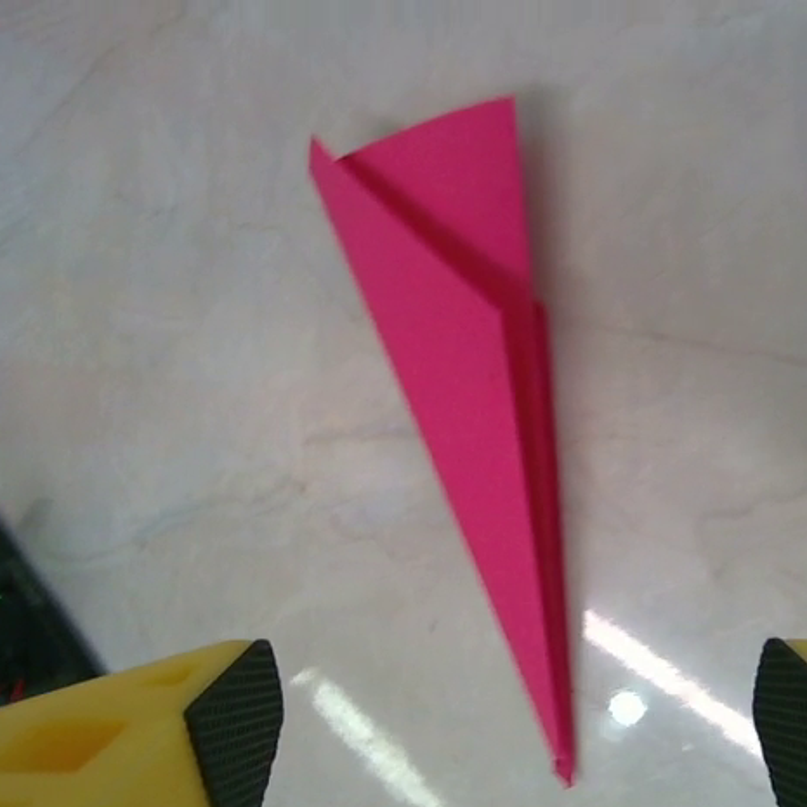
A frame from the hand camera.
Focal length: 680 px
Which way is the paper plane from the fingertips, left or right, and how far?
About 2.7 cm left.
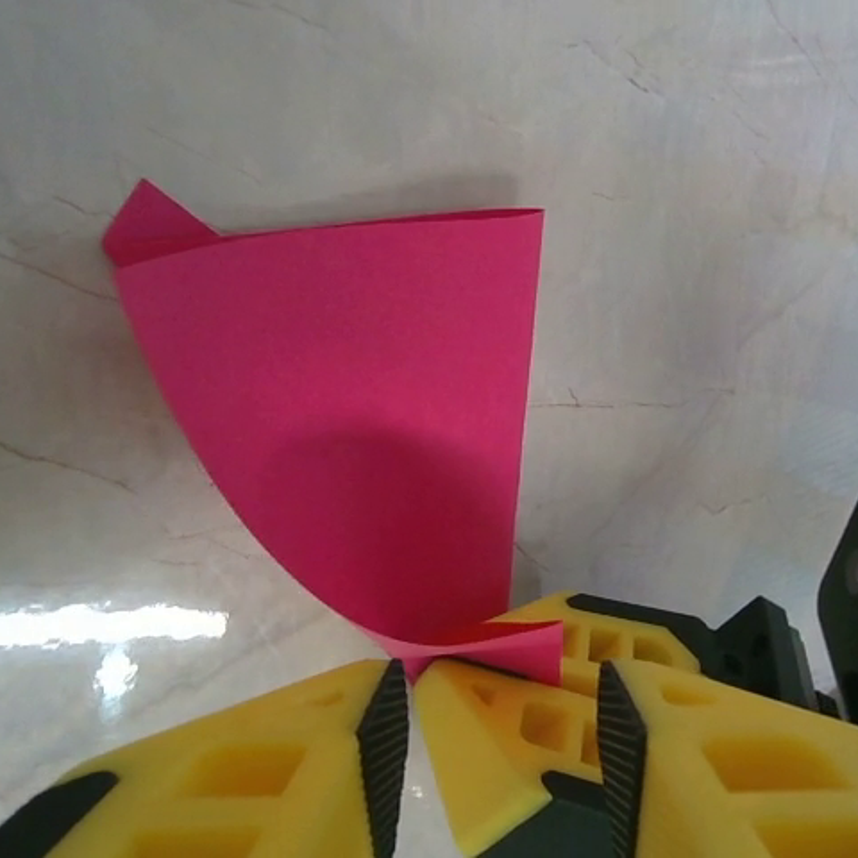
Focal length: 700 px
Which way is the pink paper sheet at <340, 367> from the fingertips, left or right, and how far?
About 2.9 cm left.
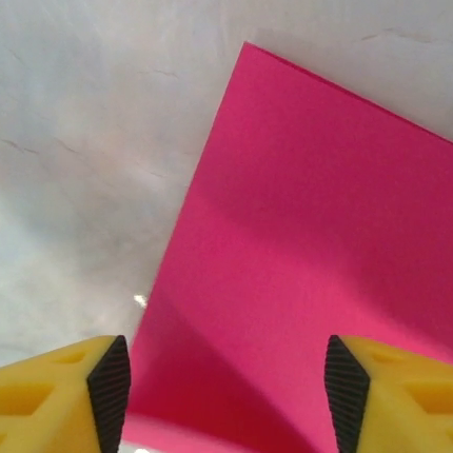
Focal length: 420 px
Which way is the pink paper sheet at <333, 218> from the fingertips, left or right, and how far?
About 2.8 cm right.
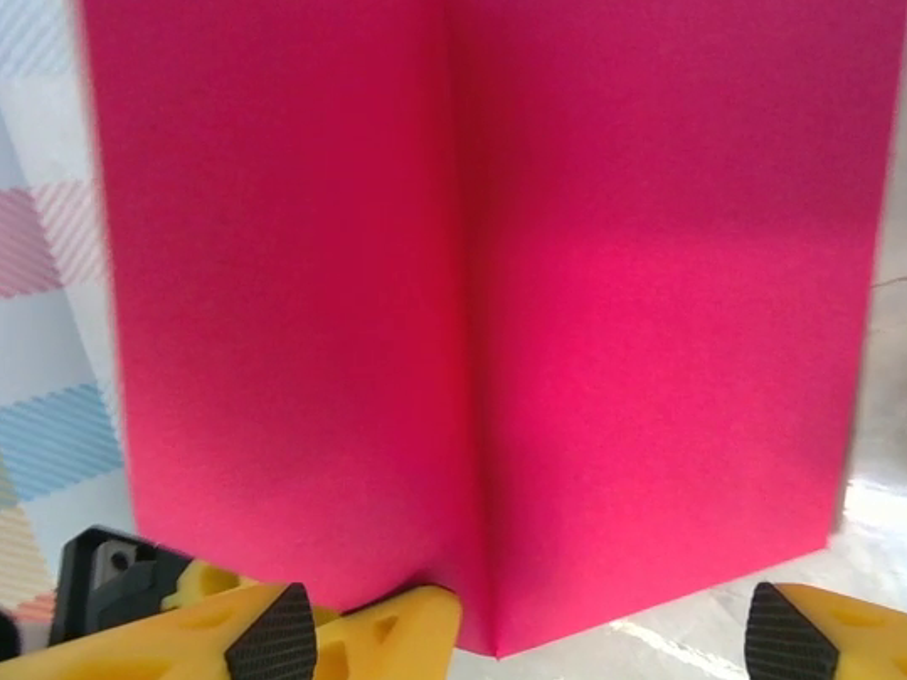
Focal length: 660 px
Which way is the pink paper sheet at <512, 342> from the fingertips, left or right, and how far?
About 0.4 cm left.
